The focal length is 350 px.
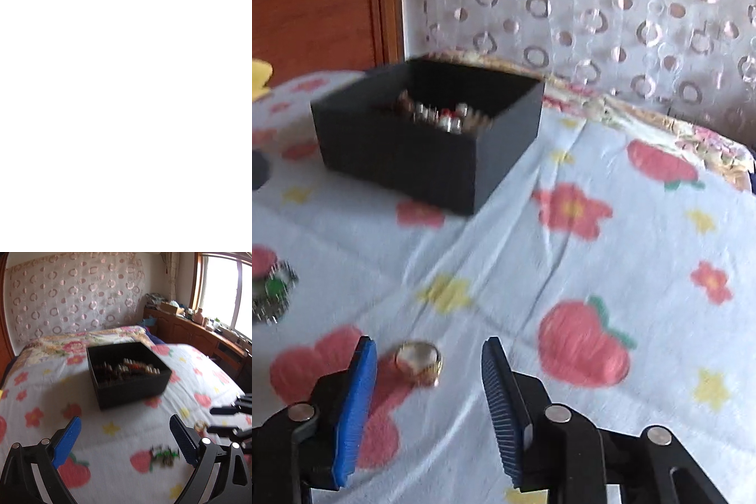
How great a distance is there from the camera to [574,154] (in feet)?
0.920

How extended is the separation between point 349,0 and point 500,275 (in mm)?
1241

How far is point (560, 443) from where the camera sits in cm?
7.0

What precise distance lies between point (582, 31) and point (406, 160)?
76.64 inches

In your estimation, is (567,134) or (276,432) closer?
(276,432)

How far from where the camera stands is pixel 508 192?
0.231 meters

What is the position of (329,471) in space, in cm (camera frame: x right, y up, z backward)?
(-3.2, -4.4, -5.1)

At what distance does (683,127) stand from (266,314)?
135.4 centimetres

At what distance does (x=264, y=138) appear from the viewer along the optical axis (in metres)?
0.268

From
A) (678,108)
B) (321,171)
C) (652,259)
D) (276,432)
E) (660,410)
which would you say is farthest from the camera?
(678,108)

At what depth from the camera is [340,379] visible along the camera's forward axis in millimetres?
80

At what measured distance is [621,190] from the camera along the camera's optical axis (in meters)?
0.254

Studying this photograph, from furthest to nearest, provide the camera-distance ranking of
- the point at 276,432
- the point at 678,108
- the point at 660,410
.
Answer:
the point at 678,108 > the point at 660,410 > the point at 276,432

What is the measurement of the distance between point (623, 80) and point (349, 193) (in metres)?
1.992

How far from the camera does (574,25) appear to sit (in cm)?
163.3

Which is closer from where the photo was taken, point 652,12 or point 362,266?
point 362,266

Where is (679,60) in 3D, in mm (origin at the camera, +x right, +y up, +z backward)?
(1046, 1037, -1539)

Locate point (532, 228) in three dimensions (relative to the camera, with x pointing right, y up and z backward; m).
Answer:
(0.017, 0.014, -0.209)

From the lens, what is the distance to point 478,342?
0.495 feet

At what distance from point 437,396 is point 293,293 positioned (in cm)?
9.3

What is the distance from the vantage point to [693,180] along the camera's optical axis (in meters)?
0.285

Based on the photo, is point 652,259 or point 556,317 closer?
point 556,317
